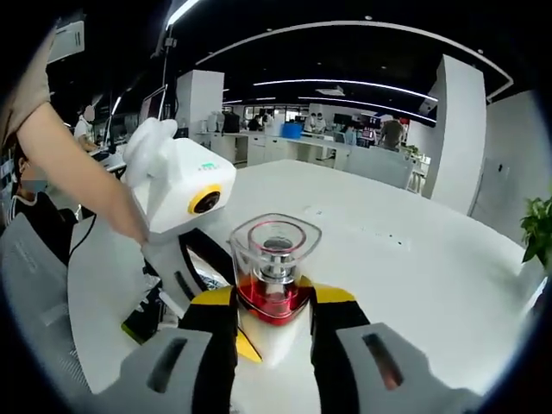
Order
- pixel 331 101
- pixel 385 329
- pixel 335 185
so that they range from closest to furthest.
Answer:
pixel 385 329
pixel 335 185
pixel 331 101

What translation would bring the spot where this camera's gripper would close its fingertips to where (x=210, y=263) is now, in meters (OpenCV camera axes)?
(-0.070, -0.004, 0.024)

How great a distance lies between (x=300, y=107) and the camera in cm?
509.7

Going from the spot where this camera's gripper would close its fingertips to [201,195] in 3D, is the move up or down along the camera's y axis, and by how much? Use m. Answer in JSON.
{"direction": "up", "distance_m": 0.062}

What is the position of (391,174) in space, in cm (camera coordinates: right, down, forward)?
(67.8, -18.5, 89.0)

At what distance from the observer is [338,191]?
640 mm

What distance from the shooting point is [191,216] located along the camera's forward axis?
116 millimetres

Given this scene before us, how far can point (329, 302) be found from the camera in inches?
3.17

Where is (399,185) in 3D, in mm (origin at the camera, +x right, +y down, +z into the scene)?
(707, -116, 847)

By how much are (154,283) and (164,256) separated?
16.6 centimetres

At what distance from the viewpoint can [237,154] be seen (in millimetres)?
3820

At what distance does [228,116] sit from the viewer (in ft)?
10.646

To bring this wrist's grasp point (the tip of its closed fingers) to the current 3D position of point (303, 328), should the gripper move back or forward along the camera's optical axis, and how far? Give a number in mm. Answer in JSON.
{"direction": "forward", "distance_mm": 58}

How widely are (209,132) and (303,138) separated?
2.068 m

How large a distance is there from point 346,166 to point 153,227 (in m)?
1.175

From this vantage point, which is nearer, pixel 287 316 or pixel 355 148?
pixel 287 316

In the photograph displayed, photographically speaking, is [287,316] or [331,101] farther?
[331,101]

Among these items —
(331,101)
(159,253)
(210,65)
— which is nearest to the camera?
(159,253)

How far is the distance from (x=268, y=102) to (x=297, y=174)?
544.8cm

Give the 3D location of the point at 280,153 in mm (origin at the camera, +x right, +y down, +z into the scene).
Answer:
(92, -788, 2653)

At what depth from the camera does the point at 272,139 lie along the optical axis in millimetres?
2663

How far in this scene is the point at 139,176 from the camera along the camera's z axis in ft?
0.290

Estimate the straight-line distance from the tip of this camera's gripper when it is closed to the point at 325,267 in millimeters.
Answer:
184

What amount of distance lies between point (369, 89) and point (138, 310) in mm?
5709

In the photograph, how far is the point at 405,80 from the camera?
2508mm

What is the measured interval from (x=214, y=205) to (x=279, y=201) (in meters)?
0.407

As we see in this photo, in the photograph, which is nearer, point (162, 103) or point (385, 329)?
point (385, 329)
